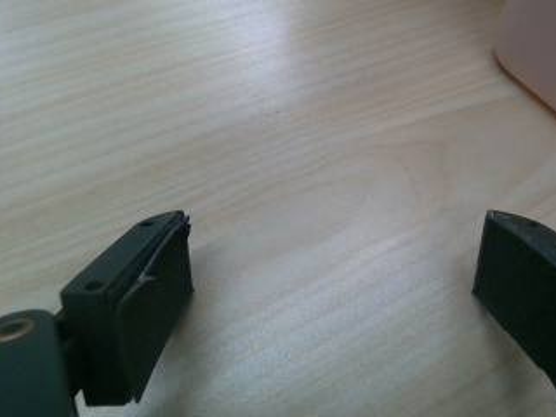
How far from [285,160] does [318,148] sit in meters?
0.012

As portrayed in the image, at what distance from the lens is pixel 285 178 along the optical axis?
0.398 ft

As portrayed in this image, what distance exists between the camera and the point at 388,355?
0.309 feet

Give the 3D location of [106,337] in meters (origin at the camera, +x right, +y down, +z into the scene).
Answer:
(-0.026, 0.020, 0.059)

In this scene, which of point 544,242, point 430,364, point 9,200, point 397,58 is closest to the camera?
point 544,242

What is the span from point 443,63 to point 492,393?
11.7 centimetres

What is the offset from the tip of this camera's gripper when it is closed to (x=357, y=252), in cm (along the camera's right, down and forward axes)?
(0.7, 0.5, -0.5)

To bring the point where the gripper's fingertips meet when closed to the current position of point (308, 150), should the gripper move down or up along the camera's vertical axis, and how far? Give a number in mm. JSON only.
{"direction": "up", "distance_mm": 27}

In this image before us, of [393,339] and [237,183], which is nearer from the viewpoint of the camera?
[393,339]

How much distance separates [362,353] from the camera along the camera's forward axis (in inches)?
3.73

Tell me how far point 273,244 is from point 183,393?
45 millimetres

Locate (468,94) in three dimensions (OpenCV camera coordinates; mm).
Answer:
(71, -42, 136)

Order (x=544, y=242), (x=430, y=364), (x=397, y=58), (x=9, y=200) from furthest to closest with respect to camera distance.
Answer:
(x=397, y=58)
(x=9, y=200)
(x=430, y=364)
(x=544, y=242)

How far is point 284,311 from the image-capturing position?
0.101m

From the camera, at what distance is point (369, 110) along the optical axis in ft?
0.440

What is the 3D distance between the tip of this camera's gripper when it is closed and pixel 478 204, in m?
0.048

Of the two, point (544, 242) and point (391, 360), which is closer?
point (544, 242)

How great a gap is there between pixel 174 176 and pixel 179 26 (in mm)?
75

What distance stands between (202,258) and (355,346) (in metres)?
0.048

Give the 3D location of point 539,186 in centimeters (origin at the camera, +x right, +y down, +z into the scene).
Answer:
(8.4, -0.7, 11.6)

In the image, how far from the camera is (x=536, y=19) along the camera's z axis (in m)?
0.119

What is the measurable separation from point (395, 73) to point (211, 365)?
0.120m

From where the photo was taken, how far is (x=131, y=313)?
63 mm

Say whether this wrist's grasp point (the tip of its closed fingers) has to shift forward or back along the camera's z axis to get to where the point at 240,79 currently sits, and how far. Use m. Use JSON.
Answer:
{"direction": "forward", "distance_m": 0.031}

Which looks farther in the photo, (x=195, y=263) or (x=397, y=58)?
(x=397, y=58)

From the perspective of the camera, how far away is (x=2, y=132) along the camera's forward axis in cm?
13.4

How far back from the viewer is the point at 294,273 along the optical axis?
106 mm
